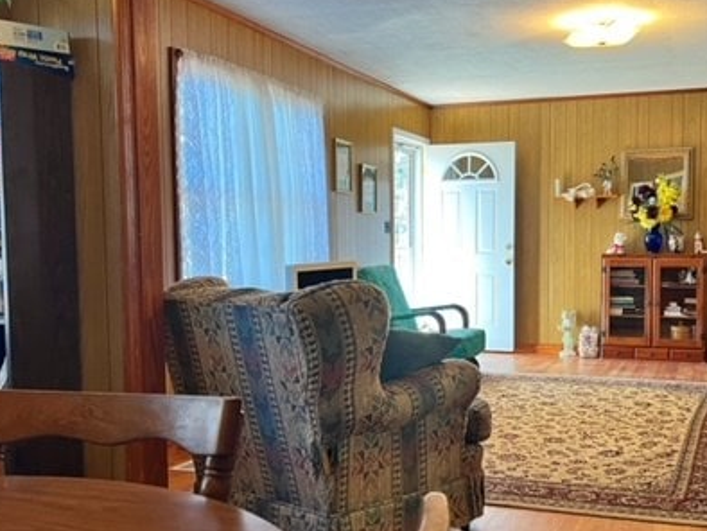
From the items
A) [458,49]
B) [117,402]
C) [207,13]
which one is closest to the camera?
[117,402]

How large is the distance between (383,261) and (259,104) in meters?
2.17

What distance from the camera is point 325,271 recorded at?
180 inches

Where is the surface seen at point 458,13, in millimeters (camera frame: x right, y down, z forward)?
(584, -1392, 4416)

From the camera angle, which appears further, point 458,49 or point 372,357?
point 458,49

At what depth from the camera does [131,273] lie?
2566 millimetres

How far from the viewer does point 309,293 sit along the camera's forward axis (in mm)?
2361

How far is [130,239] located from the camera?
8.40ft

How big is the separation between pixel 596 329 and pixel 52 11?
219 inches

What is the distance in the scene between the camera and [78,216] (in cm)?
264

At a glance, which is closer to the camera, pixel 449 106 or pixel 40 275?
pixel 40 275

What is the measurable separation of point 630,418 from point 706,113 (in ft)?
11.3

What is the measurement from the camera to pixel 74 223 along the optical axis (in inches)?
104

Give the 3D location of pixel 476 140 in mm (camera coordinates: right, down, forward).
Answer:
(1176, -1189, 7567)

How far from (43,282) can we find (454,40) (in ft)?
10.9

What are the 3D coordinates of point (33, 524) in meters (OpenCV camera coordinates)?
(-0.43, 0.35, 1.12)

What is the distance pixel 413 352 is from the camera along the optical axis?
275 centimetres

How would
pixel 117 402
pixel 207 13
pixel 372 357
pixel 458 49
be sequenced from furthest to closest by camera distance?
pixel 458 49, pixel 207 13, pixel 372 357, pixel 117 402

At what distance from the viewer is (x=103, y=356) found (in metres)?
2.63

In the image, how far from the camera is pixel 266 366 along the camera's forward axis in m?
2.49

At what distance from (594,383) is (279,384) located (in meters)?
3.75

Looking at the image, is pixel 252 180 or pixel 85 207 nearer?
pixel 85 207

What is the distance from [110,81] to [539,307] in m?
5.47
